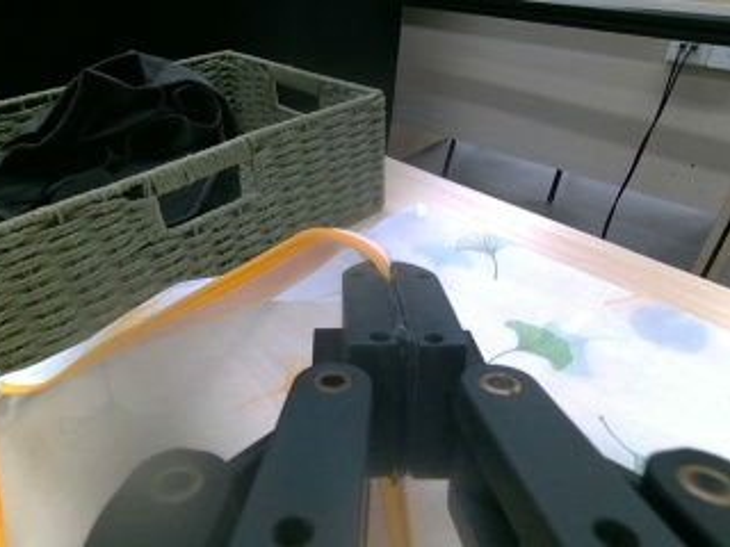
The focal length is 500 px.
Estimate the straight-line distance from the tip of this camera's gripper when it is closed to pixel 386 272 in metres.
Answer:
0.007

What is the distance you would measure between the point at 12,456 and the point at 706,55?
142.0 centimetres

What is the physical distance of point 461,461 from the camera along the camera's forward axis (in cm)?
7.4

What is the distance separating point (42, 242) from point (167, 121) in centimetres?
14.7

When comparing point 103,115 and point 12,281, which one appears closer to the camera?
point 12,281

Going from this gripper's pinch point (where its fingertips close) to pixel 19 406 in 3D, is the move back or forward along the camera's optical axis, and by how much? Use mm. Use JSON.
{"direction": "forward", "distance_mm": 110}

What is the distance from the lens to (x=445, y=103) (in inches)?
64.59

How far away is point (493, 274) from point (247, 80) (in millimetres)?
377

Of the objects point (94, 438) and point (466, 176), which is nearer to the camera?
point (94, 438)

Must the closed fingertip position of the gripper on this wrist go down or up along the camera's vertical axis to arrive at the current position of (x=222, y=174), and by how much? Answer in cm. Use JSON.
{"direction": "up", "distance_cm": 8.9}

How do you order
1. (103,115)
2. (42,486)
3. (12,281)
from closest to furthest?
1. (42,486)
2. (12,281)
3. (103,115)

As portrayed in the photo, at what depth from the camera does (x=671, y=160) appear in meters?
1.293

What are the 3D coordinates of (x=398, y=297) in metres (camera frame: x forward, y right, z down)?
(0.096, 0.006, 0.005)

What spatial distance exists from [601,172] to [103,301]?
55.41 inches

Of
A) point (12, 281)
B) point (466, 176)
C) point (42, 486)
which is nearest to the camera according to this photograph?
point (42, 486)

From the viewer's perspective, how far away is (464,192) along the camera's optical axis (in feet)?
1.793

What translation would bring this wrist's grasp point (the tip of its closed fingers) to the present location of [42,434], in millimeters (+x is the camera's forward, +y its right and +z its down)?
(103, -149, 66)

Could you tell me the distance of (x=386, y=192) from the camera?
547mm

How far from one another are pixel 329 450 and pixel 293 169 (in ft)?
1.226

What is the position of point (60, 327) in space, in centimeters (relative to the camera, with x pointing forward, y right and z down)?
(31.7, -20.1, 3.5)

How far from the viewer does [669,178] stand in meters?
1.318

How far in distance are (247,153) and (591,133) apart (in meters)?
1.273

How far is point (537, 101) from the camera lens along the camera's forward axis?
56.79 inches

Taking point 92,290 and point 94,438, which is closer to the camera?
point 94,438

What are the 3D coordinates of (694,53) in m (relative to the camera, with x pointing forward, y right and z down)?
(1.145, 0.742, -0.497)

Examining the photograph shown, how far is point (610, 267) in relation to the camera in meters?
0.432

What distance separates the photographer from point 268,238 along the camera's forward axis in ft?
1.375
